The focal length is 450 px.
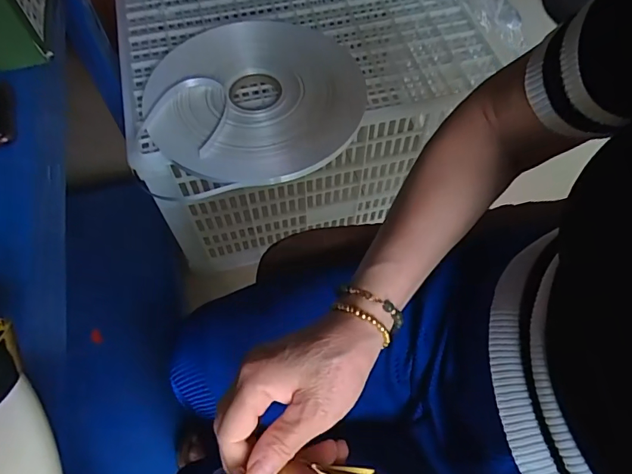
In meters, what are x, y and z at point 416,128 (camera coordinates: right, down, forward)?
(0.176, -0.190, 0.797)

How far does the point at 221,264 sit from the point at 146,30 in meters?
0.507

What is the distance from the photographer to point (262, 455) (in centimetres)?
25.9

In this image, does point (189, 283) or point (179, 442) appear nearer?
point (179, 442)

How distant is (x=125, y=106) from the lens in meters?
0.784

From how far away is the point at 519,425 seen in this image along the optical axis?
308mm

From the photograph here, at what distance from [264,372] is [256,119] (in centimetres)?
54.3

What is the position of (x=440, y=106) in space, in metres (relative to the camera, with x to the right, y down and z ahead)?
(0.211, -0.221, 0.769)

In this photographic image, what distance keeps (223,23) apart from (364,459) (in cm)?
84.7

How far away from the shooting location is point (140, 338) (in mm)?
902

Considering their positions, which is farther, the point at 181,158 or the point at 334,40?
the point at 334,40

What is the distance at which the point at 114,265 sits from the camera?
3.000 ft

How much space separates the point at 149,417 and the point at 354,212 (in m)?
0.577

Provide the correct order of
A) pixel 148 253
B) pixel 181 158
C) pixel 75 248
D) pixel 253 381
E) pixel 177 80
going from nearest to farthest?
pixel 253 381 → pixel 181 158 → pixel 177 80 → pixel 75 248 → pixel 148 253

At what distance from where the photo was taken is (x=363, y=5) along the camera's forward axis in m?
0.923

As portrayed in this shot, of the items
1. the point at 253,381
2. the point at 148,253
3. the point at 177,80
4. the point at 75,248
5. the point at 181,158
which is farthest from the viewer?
the point at 148,253

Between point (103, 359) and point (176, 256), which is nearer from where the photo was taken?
point (103, 359)

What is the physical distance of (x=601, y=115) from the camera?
25.9cm

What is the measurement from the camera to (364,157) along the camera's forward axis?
84.2cm

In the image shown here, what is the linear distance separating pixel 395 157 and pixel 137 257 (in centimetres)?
56.7

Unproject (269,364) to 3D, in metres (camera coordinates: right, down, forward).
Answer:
(-0.027, 0.075, 0.267)

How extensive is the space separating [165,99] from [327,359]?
622 millimetres

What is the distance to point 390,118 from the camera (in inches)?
29.47
